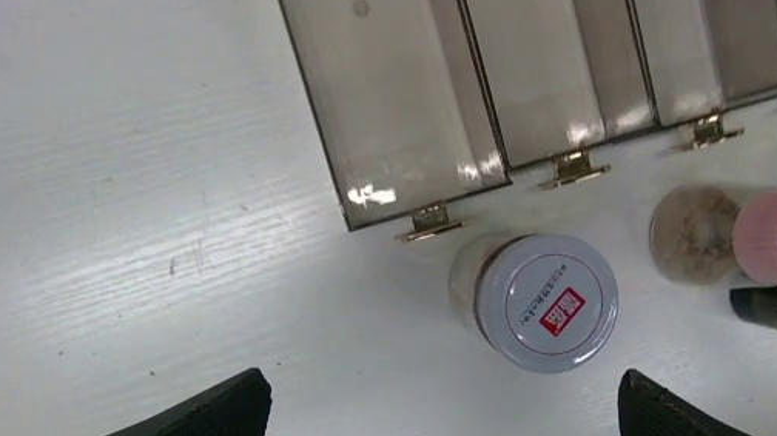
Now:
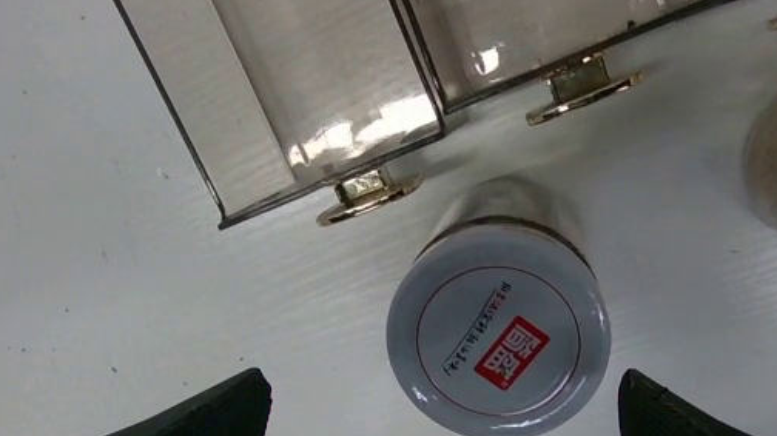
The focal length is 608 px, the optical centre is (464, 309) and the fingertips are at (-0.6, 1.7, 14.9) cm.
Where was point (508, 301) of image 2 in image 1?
[563, 276]
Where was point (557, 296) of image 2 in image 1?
[592, 275]
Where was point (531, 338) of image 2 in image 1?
[574, 301]
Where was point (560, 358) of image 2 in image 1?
[589, 316]
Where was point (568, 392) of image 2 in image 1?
[590, 341]
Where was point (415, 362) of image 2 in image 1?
[502, 316]
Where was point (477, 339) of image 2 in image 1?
[543, 301]
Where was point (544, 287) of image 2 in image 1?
[585, 269]
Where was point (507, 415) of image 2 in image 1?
[556, 353]
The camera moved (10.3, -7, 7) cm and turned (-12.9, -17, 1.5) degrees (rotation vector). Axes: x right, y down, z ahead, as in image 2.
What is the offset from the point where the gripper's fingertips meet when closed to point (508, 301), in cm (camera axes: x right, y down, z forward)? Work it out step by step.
Match in image 1: (563, 276)
Lens distortion: small
Corrected for the turn = (563, 276) rotated by (12.9, 17, -1.5) degrees = (770, 117)
Parallax in x = 770 − 508 = 262 px
Pixels from centre = 770 − 464 = 306 px
Depth = (focal length × move right − pixels from centre × move ahead) / parallax = (608 × 10.3 − 306 × 7) / 262 = (6262.4 − 2142) / 262 = 4120.4 / 262 = 15.7 cm
Right of the camera = (x − centre x) × depth / focal length = (508 − 464) × 15.7 / 608 = 1.1 cm
Down from the camera = (y − centre y) × depth / focal length = (301 − 309) × 15.7 / 608 = -0.2 cm
From the fingertips = (right, down, depth) − fingertips = (1.1, -0.2, 15.7) − (-0.6, 1.7, 14.9) = (1.7, -1.9, 0.8) cm
Between the fingers? no
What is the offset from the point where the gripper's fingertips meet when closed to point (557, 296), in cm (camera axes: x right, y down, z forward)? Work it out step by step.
Match in image 1: (592, 275)
Lens distortion: small
Corrected for the turn = (592, 275) rotated by (12.9, 17, -1.5) degrees = (808, 113)
Parallax in x = 808 − 557 = 251 px
Pixels from centre = 808 − 464 = 344 px
Depth = (focal length × move right − pixels from centre × move ahead) / parallax = (608 × 10.3 − 344 × 7) / 251 = (6262.4 − 2408) / 251 = 3854.4 / 251 = 15.4 cm
Right of the camera = (x − centre x) × depth / focal length = (557 − 464) × 15.4 / 608 = 2.4 cm
Down from the camera = (y − centre y) × depth / focal length = (296 − 309) × 15.4 / 608 = -0.3 cm
From the fingertips = (right, down, depth) − fingertips = (2.4, -0.3, 15.4) − (-0.6, 1.7, 14.9) = (3.0, -2.0, 0.5) cm
Between the fingers? no
